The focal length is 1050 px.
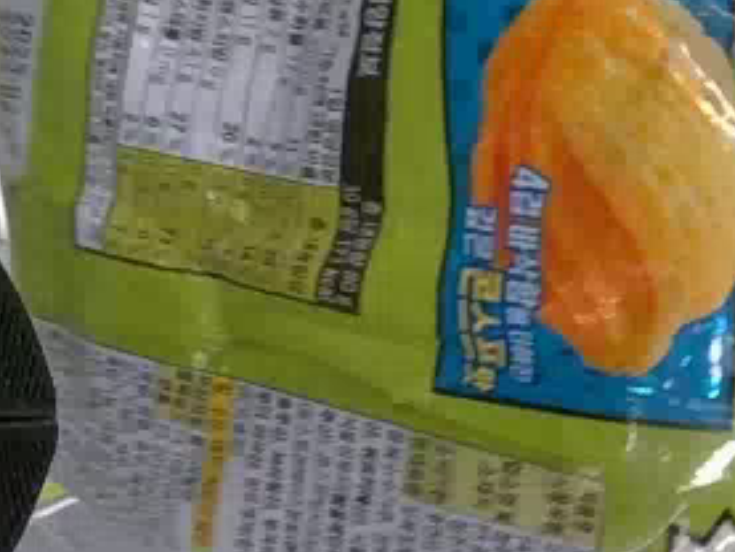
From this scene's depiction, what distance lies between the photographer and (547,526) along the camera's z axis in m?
0.178

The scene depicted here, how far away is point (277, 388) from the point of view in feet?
0.640

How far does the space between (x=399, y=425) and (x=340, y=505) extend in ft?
0.066

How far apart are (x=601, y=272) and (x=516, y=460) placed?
0.037m

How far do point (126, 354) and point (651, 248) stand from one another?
0.347 ft

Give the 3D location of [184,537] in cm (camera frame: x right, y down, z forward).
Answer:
(-3.7, 5.3, 20.9)

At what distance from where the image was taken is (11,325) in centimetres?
16.5

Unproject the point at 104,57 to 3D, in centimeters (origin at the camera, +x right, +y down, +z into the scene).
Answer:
(-4.9, -4.0, 20.3)

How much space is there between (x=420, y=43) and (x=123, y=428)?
0.098 metres

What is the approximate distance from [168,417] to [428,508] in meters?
0.056

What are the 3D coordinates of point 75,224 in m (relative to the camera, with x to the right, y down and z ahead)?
(-0.058, -0.010, 0.212)

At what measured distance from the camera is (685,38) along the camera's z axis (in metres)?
0.159

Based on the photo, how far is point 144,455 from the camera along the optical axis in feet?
0.692

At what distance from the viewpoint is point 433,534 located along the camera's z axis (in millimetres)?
186

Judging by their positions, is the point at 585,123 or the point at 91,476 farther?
the point at 91,476

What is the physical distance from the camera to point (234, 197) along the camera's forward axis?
19.3cm

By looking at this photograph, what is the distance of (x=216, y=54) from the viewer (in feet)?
0.638

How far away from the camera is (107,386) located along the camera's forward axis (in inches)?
8.44

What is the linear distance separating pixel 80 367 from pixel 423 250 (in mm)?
83
